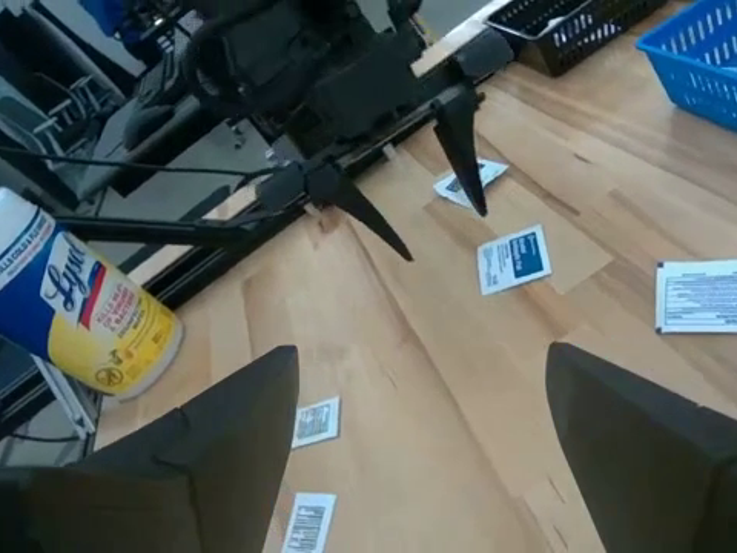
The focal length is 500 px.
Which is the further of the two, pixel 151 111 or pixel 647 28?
pixel 151 111

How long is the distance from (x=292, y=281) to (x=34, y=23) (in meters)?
5.277

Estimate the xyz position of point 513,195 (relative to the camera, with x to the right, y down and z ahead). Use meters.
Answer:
(0.118, -0.065, 0.401)

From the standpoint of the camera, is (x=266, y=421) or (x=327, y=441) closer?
(x=266, y=421)

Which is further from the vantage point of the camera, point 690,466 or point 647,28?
point 647,28

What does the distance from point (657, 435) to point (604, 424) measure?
1.4 centimetres

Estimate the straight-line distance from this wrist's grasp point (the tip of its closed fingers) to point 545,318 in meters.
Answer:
0.224

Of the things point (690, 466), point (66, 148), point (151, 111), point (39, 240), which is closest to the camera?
point (690, 466)

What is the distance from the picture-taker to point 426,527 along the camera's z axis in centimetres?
26.6

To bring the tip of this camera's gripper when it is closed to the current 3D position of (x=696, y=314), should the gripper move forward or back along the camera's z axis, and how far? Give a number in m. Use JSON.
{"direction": "forward", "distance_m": 0.152}

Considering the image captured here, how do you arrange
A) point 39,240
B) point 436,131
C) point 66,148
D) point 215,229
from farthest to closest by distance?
point 66,148 → point 215,229 → point 39,240 → point 436,131

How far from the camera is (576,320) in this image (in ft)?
0.977

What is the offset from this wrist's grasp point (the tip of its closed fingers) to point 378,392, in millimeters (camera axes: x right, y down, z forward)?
(-6, 61, 236)

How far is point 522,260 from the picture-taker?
0.351 meters

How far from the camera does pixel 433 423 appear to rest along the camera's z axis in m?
0.305

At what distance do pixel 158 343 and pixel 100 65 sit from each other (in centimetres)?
521.2

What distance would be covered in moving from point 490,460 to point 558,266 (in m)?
0.138

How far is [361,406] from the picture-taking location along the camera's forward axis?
344 mm

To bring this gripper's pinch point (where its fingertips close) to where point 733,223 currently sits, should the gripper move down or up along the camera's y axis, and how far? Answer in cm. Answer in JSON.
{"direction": "up", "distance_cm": 5.0}

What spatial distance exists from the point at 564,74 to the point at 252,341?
39.2 cm

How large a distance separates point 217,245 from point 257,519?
513 mm

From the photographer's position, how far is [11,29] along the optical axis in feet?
13.865

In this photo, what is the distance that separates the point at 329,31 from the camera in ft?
0.962

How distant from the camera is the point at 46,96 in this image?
4.389 meters

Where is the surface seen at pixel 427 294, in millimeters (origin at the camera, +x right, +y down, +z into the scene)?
(45, 14, 381)

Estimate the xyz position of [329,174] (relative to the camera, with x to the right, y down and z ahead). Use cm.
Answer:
(-2.4, -6.3, 30.9)

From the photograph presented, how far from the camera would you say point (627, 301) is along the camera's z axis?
28.8cm
